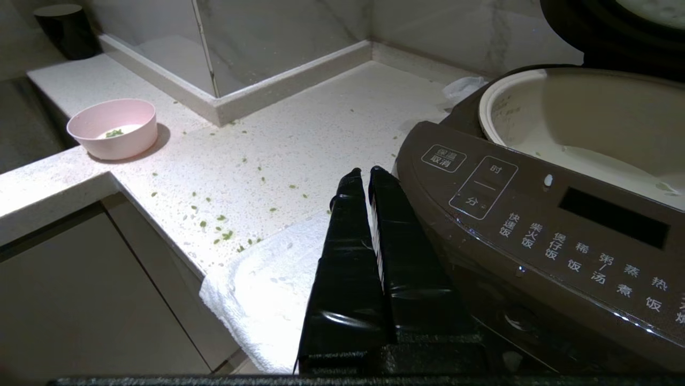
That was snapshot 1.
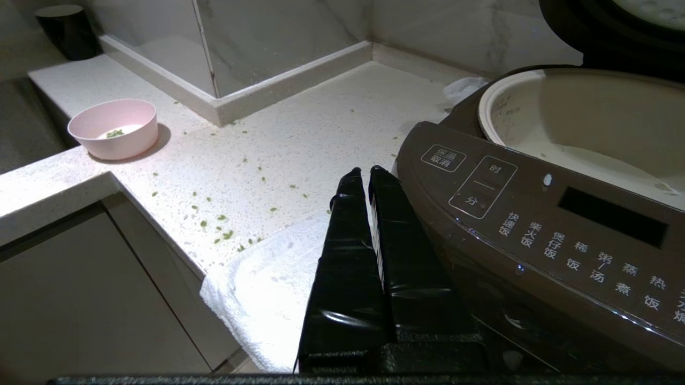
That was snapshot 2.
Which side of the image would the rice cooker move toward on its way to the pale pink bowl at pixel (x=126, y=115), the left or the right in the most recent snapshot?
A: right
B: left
B: left
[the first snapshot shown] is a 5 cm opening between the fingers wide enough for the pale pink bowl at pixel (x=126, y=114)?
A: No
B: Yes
A: No
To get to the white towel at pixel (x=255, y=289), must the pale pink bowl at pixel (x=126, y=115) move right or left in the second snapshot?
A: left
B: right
B: right
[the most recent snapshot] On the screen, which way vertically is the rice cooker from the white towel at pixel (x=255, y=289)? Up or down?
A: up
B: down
A: up
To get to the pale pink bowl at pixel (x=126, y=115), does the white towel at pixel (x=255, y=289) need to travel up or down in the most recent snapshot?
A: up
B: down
A: up
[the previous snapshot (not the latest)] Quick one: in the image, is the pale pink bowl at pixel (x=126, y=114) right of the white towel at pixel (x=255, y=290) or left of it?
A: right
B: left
B: left
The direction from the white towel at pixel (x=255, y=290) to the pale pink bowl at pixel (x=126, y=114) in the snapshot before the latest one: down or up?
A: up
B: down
A: up
